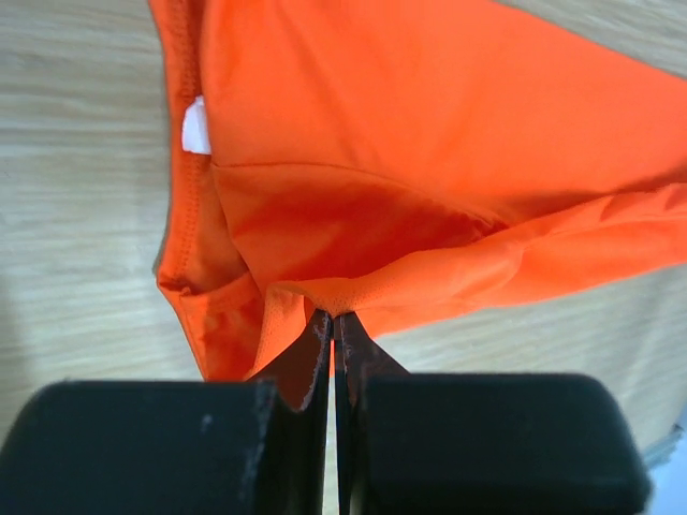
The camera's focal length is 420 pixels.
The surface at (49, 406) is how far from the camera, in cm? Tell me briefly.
The estimated depth of the surface at (49, 406) from the camera is 3.3 cm.
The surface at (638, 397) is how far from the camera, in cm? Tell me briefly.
The estimated depth of the surface at (638, 397) from the camera is 58.9 cm.
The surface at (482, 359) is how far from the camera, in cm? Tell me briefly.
The estimated depth of the surface at (482, 359) from the camera is 37.2 cm.
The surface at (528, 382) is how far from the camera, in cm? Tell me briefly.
The estimated depth of the surface at (528, 382) from the camera is 3.5 cm.
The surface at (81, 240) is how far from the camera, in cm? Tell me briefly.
The estimated depth of the surface at (81, 240) from the camera is 18.8 cm.
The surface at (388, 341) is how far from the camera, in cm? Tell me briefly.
The estimated depth of the surface at (388, 341) from the camera is 30.5 cm.
